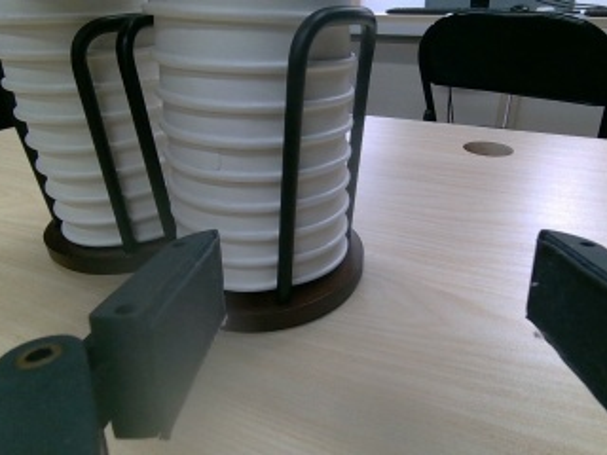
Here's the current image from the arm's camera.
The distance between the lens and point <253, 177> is 0.164 m.
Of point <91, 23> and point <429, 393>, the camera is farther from point <91, 23>.
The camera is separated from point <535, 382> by 0.157 m.
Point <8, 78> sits 0.208 m from the camera.
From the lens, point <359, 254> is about 0.224 m away.
